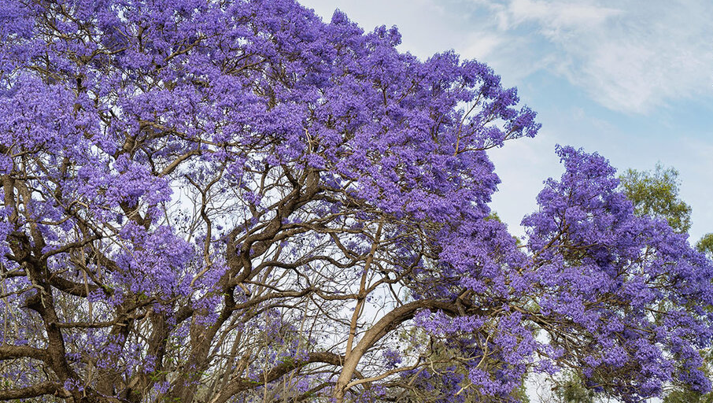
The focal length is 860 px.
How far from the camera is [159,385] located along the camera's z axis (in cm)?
1603

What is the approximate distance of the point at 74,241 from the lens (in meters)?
15.1

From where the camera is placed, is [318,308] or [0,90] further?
[318,308]

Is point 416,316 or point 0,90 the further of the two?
point 416,316

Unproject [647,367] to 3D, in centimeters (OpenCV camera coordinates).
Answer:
(565, 325, 1681)

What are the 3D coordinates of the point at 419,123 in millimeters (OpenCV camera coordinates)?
(1129, -1398, 16158)

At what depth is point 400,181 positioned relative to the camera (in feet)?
52.7

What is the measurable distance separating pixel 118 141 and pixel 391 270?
639 cm

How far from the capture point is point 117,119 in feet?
52.4

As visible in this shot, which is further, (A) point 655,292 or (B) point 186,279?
(A) point 655,292

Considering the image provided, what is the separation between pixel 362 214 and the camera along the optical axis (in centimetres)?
1683

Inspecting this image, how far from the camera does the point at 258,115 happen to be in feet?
48.7

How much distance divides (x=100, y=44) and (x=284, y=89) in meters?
3.68

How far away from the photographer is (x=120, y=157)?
50.6ft

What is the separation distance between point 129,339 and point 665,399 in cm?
3213

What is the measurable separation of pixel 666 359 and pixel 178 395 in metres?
10.0

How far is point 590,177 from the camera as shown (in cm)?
1772

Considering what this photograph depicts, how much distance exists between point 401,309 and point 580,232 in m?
3.95

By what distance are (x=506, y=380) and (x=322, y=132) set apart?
569 centimetres

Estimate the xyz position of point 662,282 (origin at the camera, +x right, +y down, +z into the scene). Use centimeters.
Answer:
(633, 171, 1813)

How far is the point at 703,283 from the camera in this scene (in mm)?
17858
